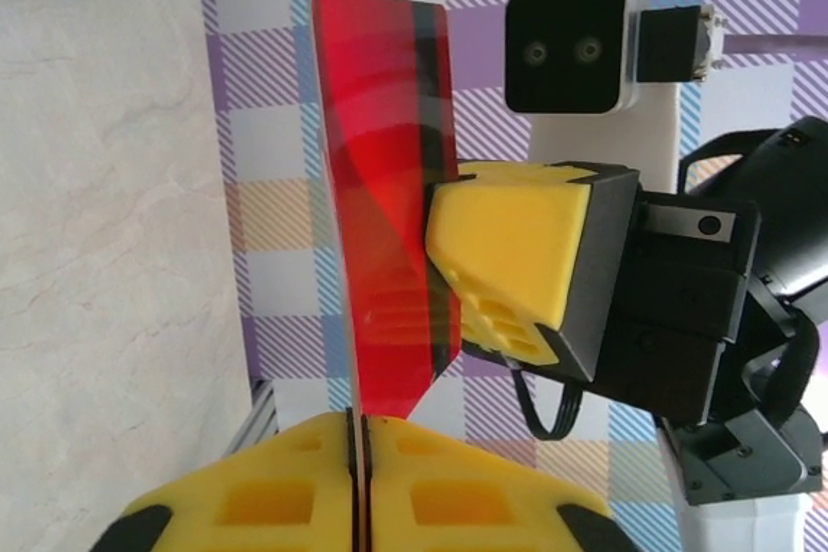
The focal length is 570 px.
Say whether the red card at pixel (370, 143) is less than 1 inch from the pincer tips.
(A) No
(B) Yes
A
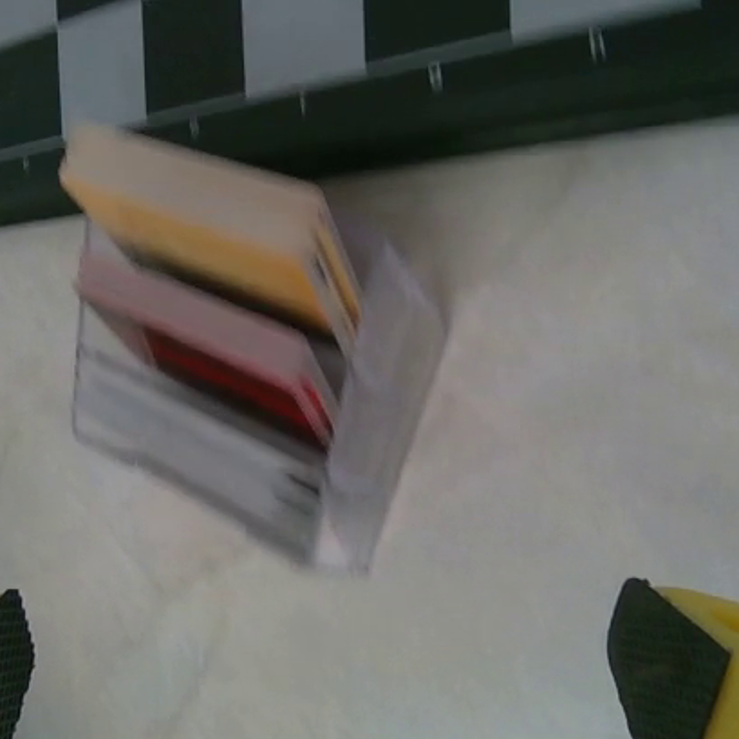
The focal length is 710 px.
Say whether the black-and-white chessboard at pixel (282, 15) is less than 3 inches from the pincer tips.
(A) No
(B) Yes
A
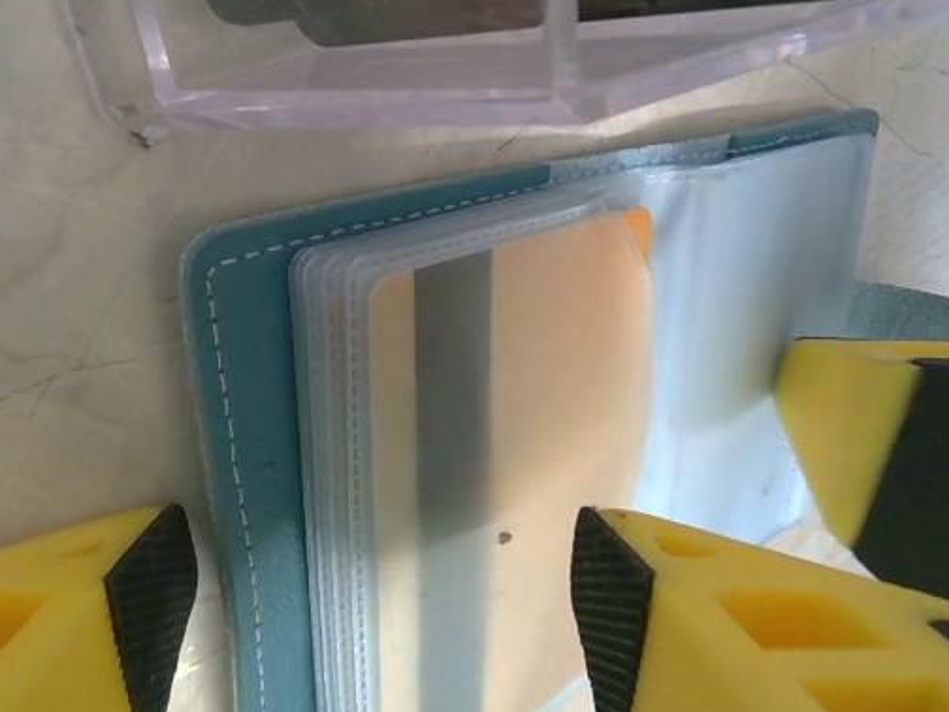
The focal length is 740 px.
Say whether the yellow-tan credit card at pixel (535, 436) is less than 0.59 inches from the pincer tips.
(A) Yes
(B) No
B
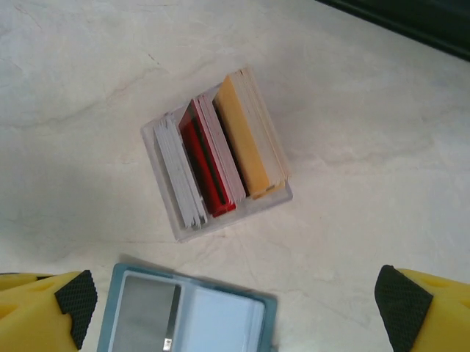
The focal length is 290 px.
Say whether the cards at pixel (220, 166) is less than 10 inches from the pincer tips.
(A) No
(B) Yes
B
